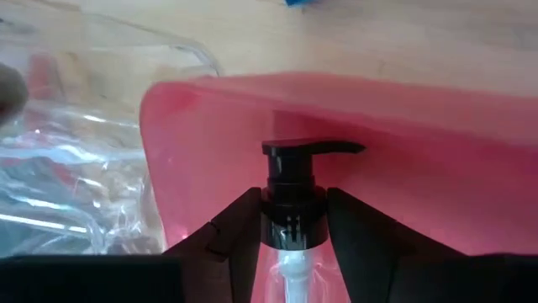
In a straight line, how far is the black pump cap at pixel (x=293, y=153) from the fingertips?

2.4 centimetres

